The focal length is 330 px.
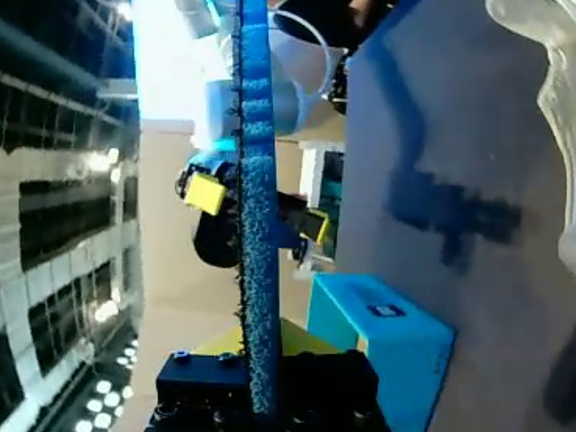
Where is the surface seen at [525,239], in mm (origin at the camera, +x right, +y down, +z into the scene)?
(265, 31, 300)

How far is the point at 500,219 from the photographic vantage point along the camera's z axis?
34.6 centimetres

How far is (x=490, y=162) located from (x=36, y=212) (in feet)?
17.970

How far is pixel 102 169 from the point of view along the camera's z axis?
5688 millimetres

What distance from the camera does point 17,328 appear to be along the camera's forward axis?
11.463 ft

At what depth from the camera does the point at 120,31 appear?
523.6 centimetres

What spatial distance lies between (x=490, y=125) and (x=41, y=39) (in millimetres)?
5466

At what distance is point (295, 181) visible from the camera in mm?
2358

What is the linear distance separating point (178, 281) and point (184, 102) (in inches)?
57.59

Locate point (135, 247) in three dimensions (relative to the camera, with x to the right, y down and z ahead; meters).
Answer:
(-3.158, 0.686, 6.325)

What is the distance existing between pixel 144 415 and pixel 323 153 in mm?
2200

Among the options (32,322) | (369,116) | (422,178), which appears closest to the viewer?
(422,178)

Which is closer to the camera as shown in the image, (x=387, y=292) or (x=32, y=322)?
(x=387, y=292)

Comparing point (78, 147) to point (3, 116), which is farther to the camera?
point (78, 147)

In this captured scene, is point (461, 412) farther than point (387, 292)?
No

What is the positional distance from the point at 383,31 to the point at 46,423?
692.6cm

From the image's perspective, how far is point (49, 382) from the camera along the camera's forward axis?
407.9cm

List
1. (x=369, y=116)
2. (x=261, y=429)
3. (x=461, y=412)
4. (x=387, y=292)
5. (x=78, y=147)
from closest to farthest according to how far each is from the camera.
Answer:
(x=261, y=429)
(x=461, y=412)
(x=387, y=292)
(x=369, y=116)
(x=78, y=147)

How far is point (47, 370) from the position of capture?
13.420ft

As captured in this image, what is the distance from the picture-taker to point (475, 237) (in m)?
0.396

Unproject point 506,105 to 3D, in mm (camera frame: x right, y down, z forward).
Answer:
(275, -132, 329)

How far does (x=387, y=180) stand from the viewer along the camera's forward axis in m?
0.701

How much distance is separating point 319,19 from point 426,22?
0.877 m
